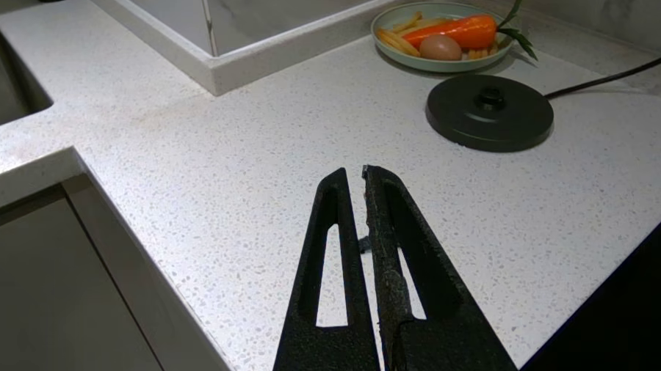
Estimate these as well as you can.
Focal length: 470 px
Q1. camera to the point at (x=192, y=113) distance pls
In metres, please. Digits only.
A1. 0.578

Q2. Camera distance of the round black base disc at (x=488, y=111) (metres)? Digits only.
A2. 0.538

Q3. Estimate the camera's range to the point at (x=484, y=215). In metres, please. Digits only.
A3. 0.443

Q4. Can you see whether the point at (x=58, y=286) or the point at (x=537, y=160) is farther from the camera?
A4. point at (x=58, y=286)

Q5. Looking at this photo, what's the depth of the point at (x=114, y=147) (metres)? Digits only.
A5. 0.529

